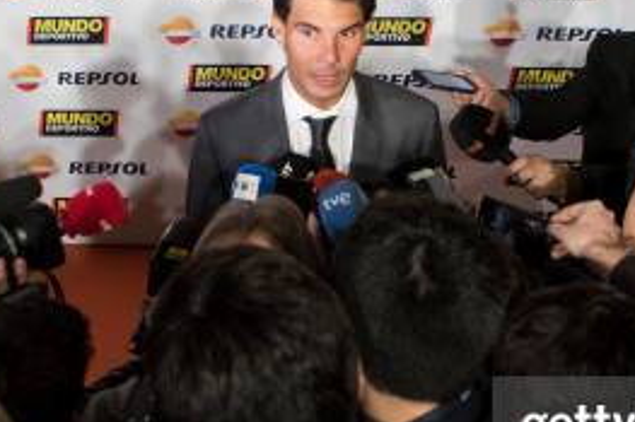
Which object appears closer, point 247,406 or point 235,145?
point 247,406

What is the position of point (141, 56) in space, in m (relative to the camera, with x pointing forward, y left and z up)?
(3.89, 0.68, 0.60)

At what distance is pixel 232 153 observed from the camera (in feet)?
7.68

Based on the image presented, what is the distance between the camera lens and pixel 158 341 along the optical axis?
109 cm

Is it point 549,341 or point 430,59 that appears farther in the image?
point 430,59

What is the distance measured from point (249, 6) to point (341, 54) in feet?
5.49

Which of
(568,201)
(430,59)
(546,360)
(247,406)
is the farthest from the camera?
(430,59)

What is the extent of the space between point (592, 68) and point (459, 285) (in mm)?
1776

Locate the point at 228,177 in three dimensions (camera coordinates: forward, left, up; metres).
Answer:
(2.35, 0.21, 0.08)

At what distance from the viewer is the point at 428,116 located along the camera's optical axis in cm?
242

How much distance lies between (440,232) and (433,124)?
122 cm

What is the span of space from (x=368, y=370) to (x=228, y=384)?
10.2 inches

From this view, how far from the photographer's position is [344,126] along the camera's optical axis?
7.92 ft

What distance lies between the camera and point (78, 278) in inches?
151

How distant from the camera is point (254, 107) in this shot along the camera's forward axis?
236 cm

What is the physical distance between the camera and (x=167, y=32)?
3861 millimetres

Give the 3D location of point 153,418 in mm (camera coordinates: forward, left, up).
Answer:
(1466, 247, -314)

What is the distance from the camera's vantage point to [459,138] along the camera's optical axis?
2149mm

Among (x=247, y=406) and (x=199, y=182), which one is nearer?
(x=247, y=406)

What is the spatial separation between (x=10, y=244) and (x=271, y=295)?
77 cm

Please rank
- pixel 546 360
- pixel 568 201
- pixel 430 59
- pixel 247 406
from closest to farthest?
pixel 247 406
pixel 546 360
pixel 568 201
pixel 430 59

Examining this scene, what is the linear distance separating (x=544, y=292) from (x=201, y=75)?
2.85m

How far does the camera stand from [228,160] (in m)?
2.35
